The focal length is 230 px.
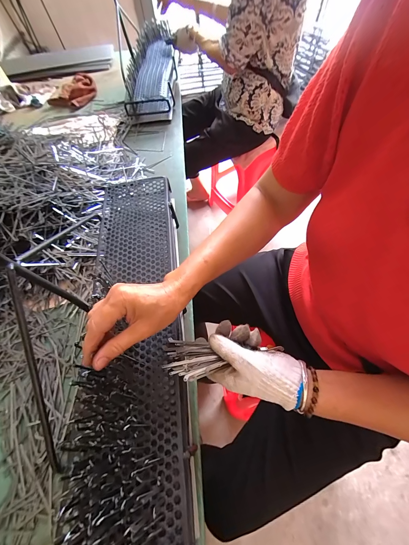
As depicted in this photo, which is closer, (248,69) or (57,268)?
(57,268)

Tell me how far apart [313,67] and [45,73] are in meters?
2.03

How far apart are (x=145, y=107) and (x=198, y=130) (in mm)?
363

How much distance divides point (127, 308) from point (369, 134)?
0.938ft

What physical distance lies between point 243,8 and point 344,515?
4.906 feet

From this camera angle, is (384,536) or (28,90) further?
(28,90)

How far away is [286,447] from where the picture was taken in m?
0.42

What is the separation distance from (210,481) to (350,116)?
55.5cm

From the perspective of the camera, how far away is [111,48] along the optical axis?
118.1cm

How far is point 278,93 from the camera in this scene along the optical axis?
798mm

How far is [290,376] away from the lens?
273mm

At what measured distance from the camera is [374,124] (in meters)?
0.20

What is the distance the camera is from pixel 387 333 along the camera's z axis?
24.4 centimetres

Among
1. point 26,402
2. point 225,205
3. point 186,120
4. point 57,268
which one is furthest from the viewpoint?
point 225,205

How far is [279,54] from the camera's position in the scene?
71.5 centimetres

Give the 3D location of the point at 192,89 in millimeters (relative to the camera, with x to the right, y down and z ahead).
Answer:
(-110, -1688, 2134)

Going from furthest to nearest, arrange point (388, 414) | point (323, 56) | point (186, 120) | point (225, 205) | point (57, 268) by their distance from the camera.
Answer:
1. point (323, 56)
2. point (225, 205)
3. point (186, 120)
4. point (57, 268)
5. point (388, 414)

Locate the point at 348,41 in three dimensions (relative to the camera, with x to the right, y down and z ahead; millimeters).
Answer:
(123, -197, 198)

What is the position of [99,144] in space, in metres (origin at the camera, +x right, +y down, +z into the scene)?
(-0.343, -0.416, 0.754)

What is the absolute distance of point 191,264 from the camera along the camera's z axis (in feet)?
1.02

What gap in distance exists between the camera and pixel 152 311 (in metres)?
0.26

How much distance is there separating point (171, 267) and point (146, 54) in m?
1.04

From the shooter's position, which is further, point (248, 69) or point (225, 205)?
point (225, 205)
